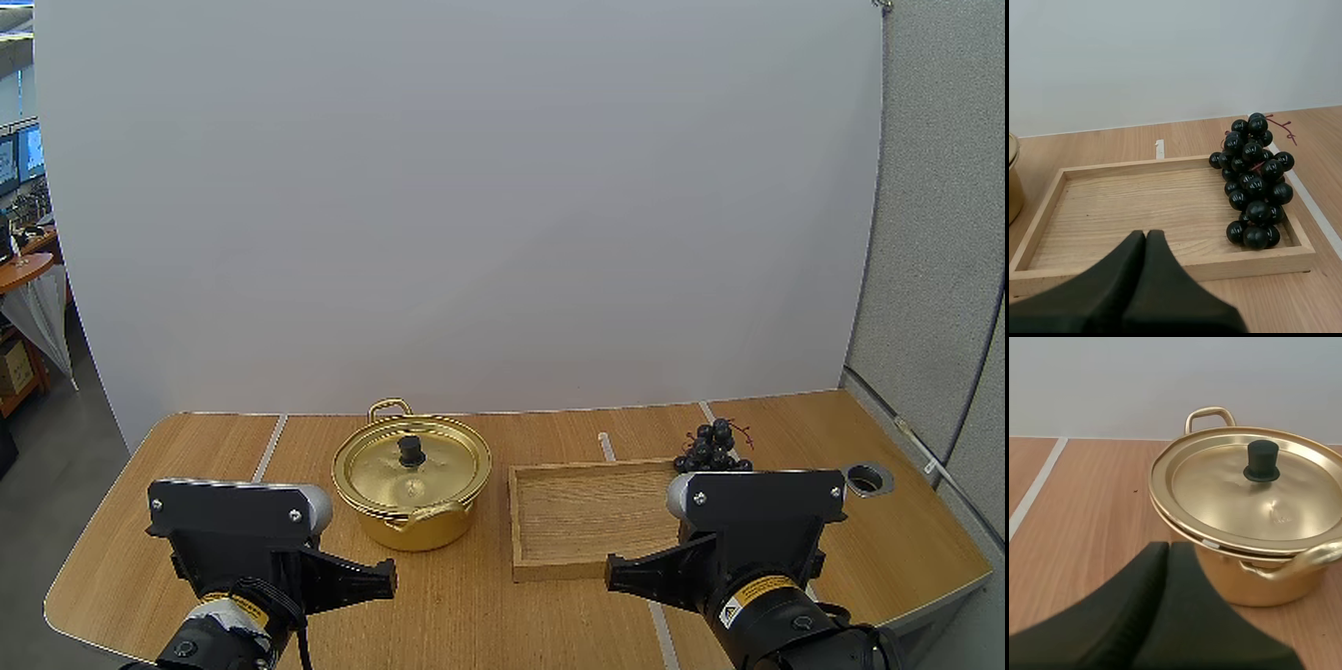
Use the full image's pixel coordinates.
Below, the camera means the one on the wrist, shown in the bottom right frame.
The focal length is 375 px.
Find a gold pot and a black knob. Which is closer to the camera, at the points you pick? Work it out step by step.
Gold pot: pixel (1267, 524), depth ≈ 24.7 cm
Black knob: pixel (1261, 459), depth ≈ 27.5 cm
Compare the depths: 24.7 < 27.5
Closer: gold pot
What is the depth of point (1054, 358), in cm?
43.2
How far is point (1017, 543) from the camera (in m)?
0.317
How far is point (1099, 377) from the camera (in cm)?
44.7
